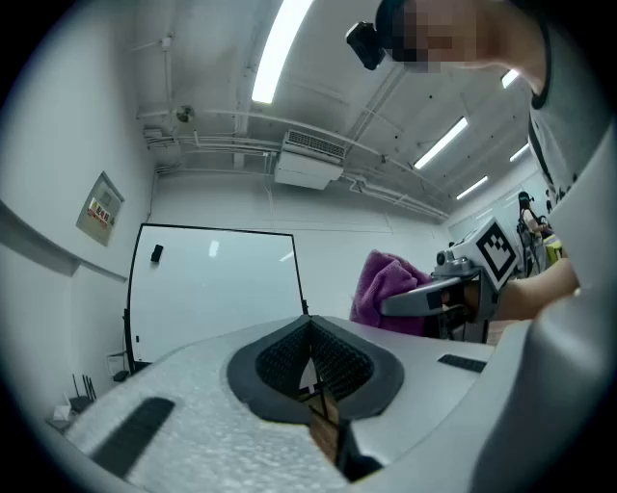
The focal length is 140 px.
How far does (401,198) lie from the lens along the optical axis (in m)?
2.777

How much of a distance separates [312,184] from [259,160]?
1.003m

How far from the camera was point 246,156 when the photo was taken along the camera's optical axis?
2028 millimetres

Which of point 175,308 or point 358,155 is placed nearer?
point 175,308

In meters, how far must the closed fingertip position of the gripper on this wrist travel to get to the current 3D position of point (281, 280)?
1.006

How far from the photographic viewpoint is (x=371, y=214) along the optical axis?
2.937 meters

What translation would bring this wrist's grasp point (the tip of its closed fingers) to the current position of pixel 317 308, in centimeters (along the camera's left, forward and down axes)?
(-15.7, 171.2, 80.0)

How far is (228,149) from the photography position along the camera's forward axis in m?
1.704

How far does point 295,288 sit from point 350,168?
2.188 m

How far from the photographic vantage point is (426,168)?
2899mm

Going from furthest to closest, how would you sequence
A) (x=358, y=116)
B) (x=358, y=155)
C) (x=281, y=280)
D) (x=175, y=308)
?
(x=358, y=155) → (x=358, y=116) → (x=281, y=280) → (x=175, y=308)

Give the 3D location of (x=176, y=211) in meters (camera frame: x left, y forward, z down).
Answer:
(1.724, 1.567, -0.441)

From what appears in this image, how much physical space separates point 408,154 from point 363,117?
1.723m

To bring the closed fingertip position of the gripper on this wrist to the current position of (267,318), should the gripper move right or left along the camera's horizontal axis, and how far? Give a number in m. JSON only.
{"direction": "left", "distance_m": 0.262}

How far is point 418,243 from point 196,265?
4387mm

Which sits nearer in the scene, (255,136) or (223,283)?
(223,283)

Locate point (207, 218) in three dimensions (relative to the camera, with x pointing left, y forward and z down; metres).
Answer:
(1.287, 1.711, -0.345)

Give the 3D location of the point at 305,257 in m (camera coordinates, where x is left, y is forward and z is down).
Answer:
(0.000, 2.025, 0.190)

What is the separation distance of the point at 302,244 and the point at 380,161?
2.722 meters

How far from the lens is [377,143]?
2391 millimetres

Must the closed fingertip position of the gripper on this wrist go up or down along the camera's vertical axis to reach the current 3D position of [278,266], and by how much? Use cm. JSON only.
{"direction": "down", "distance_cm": 11.9}

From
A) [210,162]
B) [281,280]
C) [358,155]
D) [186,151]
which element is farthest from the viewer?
[358,155]

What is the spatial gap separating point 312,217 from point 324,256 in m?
0.674

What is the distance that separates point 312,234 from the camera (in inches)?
87.04

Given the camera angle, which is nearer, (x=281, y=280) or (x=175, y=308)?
(x=175, y=308)

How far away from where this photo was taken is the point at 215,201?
1821 mm

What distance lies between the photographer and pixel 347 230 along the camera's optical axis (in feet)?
8.208
